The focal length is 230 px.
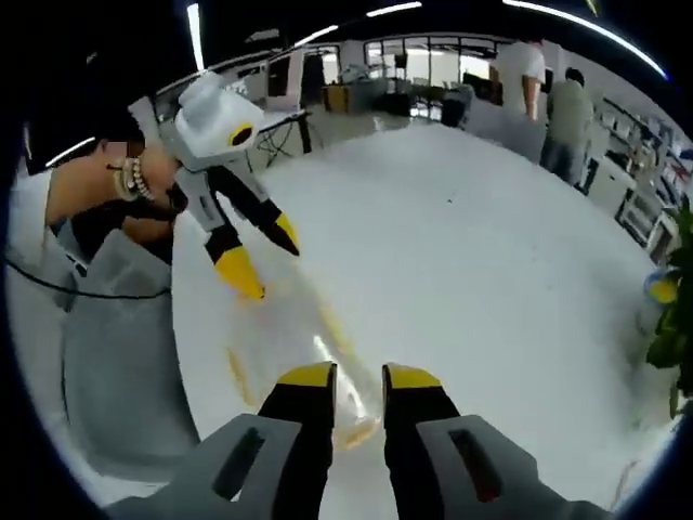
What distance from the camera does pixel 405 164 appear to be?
60.6 centimetres

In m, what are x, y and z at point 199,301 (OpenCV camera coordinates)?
(-0.266, 0.063, 0.323)

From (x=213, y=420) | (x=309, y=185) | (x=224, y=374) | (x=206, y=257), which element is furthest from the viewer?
(x=309, y=185)

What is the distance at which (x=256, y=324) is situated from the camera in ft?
0.959

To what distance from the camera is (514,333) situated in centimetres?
25.3

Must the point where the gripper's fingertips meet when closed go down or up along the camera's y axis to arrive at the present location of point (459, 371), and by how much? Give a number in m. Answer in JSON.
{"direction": "down", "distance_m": 0.071}

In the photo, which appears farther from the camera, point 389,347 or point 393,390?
point 389,347

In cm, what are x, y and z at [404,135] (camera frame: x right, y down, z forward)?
(19.6, -51.8, 80.7)

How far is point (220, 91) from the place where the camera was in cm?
12.1

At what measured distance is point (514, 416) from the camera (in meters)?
0.178

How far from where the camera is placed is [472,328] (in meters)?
0.268

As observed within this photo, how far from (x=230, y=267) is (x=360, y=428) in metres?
0.206

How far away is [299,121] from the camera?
2.562 feet

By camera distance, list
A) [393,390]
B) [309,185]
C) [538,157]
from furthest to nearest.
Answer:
[538,157] → [309,185] → [393,390]

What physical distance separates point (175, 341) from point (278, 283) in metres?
0.209

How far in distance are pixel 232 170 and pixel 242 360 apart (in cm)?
23.0

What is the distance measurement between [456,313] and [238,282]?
0.868 feet

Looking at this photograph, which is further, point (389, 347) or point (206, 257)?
point (206, 257)

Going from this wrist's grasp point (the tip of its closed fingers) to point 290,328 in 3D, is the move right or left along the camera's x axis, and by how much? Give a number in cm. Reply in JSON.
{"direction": "left", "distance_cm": 9.7}

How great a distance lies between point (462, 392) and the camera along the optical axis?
214 millimetres

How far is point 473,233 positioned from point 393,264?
0.589ft

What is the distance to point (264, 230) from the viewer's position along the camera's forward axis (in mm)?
227

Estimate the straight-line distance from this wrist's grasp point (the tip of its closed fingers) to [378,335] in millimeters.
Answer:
151

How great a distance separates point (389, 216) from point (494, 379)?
1.103 ft

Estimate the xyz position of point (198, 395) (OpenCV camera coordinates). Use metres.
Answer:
(-0.211, 0.177, 0.217)

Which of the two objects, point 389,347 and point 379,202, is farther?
point 379,202

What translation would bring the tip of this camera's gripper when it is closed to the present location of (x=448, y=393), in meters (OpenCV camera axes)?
(0.095, 0.092, 0.088)
